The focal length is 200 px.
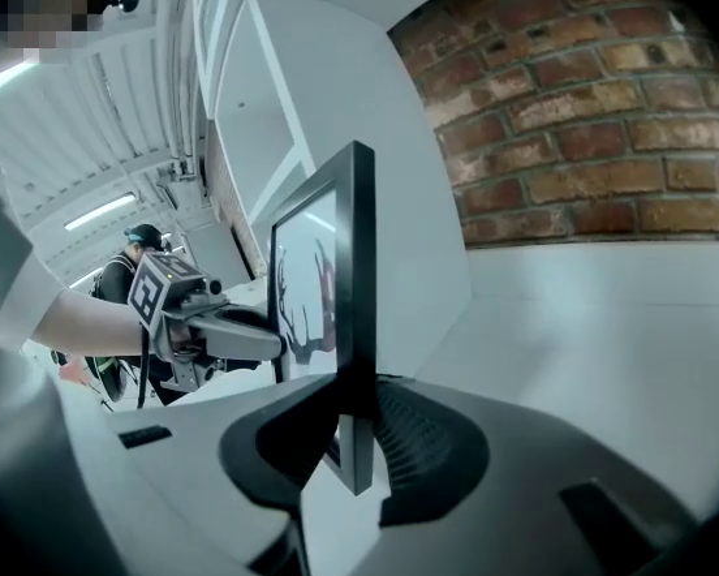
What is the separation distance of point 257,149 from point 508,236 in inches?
20.32

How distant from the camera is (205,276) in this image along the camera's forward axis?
200mm

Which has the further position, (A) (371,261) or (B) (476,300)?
(B) (476,300)

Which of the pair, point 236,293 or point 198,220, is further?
point 198,220

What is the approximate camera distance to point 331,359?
0.388 feet

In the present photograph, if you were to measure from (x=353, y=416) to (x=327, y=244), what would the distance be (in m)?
0.101

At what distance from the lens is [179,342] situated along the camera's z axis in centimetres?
16.1

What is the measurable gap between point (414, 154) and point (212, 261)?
240.4 cm

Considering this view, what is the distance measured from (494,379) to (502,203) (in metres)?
0.291

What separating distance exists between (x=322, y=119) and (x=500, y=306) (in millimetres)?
321

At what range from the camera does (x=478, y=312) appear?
0.271 metres

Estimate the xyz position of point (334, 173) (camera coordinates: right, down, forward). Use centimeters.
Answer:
(-1.5, -6.7, 10.3)

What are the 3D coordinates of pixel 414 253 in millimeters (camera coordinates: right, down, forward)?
(59, -36, 201)

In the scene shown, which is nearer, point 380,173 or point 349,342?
point 349,342

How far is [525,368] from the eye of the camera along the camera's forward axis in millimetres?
159

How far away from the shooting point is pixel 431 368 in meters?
0.215

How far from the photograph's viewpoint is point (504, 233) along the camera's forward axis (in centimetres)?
30.5

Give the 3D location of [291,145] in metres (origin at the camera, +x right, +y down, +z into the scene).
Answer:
(-0.151, -0.315, 0.357)

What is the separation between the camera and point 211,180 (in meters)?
2.079

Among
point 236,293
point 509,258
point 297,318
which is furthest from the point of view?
point 236,293

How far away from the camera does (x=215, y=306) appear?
20.0 centimetres

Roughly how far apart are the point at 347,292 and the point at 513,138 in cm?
36.8

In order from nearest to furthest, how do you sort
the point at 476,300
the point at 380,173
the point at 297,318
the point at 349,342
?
1. the point at 349,342
2. the point at 297,318
3. the point at 380,173
4. the point at 476,300
